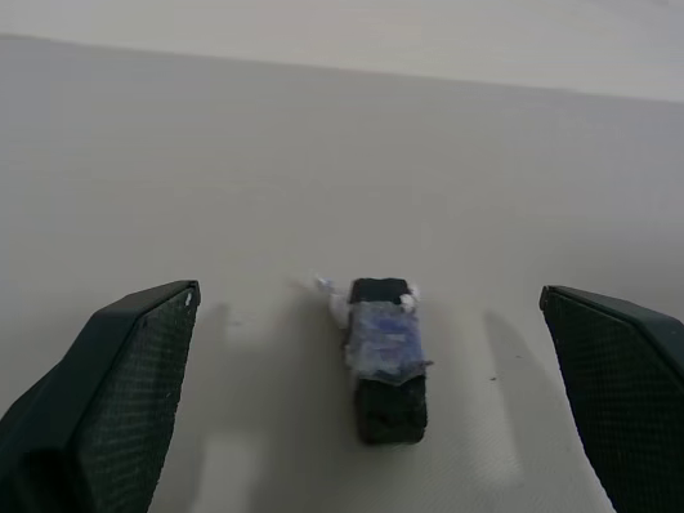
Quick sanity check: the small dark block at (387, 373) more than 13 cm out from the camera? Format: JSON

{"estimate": false}

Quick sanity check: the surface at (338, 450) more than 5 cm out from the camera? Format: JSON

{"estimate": true}

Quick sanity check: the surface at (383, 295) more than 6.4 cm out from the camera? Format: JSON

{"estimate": true}

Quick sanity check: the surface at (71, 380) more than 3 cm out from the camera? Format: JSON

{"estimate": true}

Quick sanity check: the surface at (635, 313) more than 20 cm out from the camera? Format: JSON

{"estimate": false}

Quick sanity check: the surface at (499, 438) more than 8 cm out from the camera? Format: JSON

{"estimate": true}

